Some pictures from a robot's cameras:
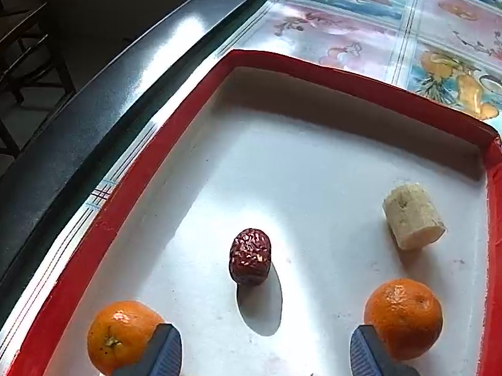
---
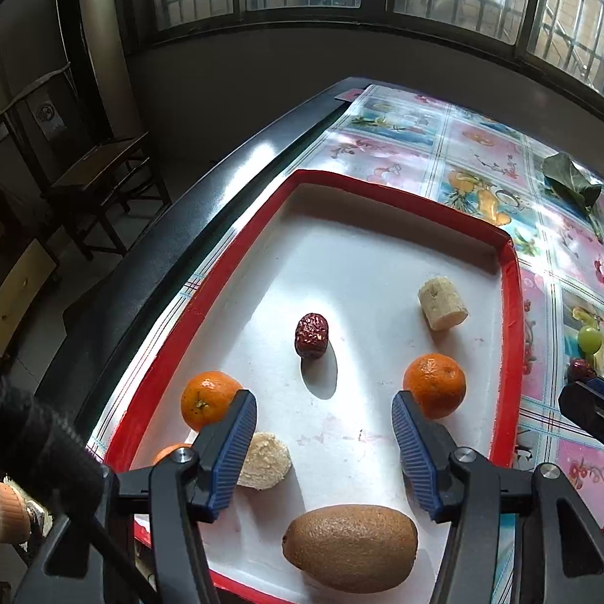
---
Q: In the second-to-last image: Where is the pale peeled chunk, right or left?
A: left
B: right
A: B
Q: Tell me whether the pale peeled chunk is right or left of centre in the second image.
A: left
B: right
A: B
